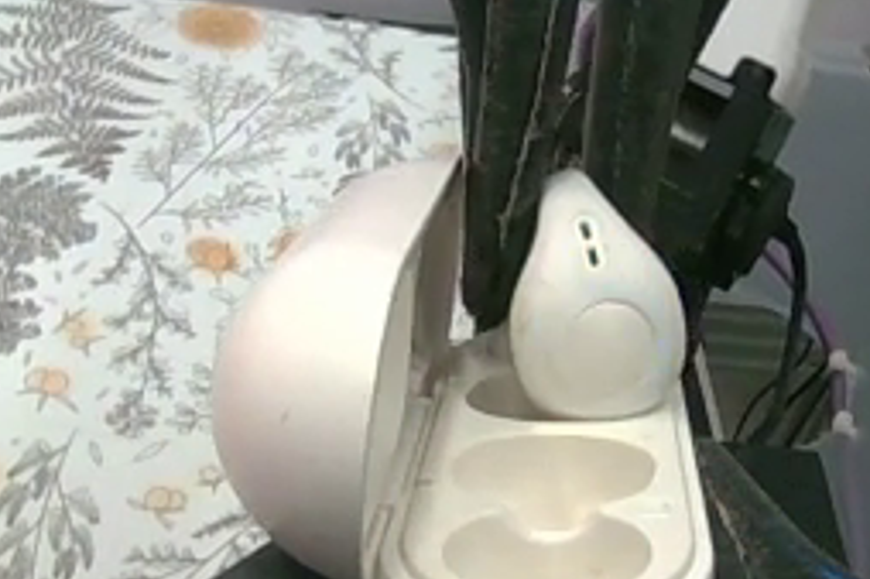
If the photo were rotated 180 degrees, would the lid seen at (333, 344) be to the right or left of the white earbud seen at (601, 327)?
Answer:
Right.
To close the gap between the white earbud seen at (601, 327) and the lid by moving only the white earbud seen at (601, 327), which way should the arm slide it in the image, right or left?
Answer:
Left.
